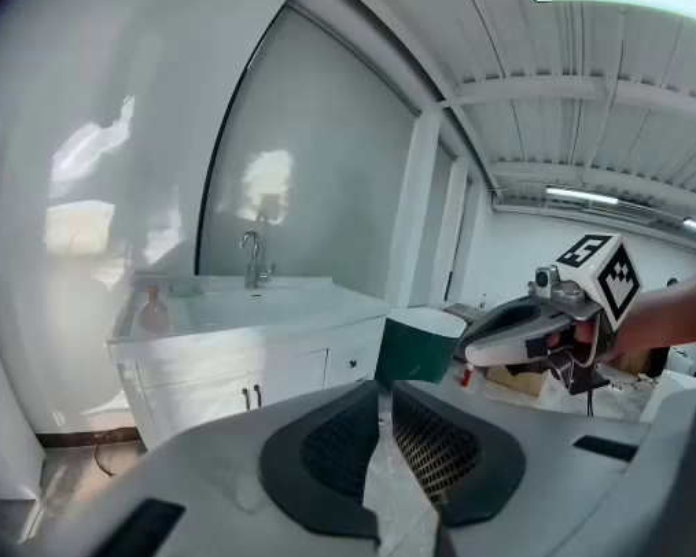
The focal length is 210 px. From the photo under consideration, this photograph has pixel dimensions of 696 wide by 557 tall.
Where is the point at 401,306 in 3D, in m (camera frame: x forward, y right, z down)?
(1.889, 0.500, 0.267)

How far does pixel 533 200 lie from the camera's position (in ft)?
9.52

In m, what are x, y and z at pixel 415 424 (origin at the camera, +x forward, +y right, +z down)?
(0.080, 0.029, 0.068)

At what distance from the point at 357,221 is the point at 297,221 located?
48.2 cm

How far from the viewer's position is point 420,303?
7.941 ft

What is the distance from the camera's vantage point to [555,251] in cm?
265.7

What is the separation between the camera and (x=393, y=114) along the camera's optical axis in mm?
1445

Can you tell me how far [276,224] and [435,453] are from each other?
1.16 metres

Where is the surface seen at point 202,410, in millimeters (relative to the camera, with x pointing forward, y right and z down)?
(458, -405, 351)

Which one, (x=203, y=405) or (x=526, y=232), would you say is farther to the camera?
(x=526, y=232)

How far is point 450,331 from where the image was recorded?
1159 millimetres

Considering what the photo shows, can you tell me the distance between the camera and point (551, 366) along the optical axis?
0.16 metres

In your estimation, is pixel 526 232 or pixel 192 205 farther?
pixel 526 232

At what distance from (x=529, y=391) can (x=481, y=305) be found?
4.007 ft

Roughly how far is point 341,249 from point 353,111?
966mm

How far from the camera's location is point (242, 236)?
0.98m

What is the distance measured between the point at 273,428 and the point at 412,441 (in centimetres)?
6.5

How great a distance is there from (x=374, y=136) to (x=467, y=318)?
6.326 ft

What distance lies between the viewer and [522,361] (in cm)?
15.2

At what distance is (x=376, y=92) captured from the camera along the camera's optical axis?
1277 millimetres

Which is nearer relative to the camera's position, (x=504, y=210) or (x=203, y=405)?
(x=203, y=405)

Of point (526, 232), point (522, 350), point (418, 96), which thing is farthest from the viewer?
point (526, 232)

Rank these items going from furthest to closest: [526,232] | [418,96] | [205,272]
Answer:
[526,232]
[418,96]
[205,272]
